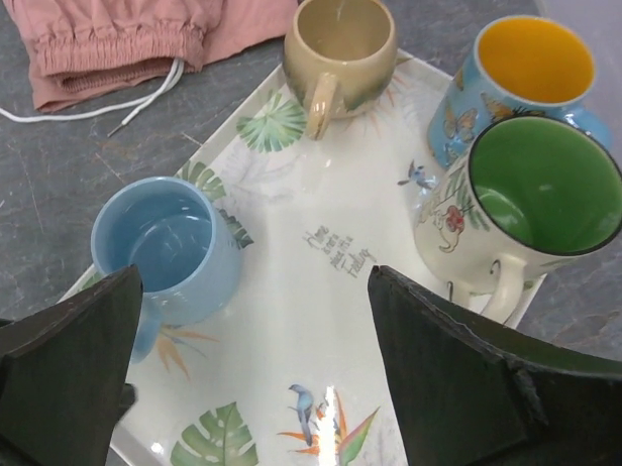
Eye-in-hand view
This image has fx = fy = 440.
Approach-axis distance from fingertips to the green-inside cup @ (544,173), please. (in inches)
6.2 in
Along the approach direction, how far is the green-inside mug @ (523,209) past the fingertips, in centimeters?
16.1 cm
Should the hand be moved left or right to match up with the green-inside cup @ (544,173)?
right
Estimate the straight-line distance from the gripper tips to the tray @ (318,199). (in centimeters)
26.0 cm
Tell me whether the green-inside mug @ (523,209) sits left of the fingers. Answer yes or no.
no
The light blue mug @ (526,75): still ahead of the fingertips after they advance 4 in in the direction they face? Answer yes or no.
yes
